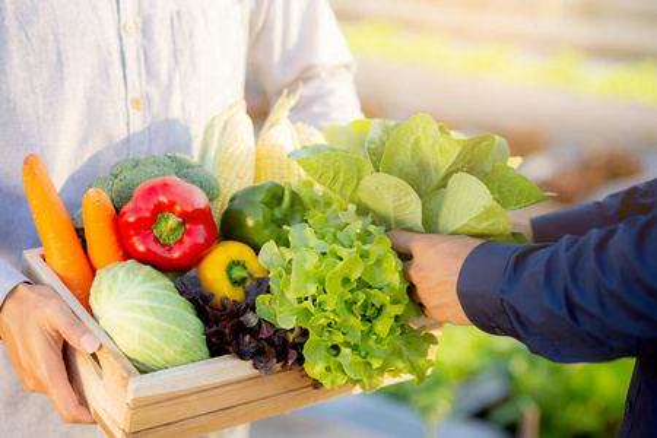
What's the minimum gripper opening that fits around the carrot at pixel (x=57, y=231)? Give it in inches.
1.3
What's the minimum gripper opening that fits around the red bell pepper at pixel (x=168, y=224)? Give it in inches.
3.4
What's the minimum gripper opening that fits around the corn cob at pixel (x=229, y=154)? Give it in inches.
2.4
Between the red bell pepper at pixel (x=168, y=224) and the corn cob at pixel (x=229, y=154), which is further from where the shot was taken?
corn cob
